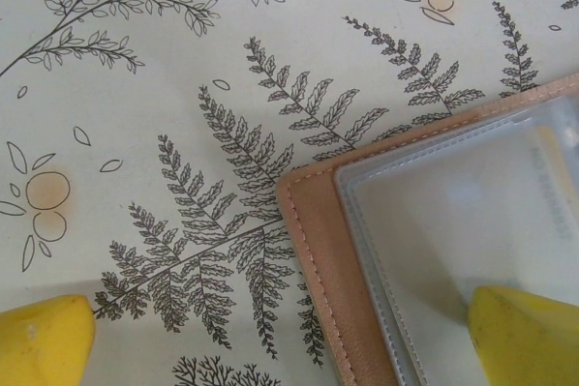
Distance from the fingertips to the card holder at 383,364: 1.3 in.
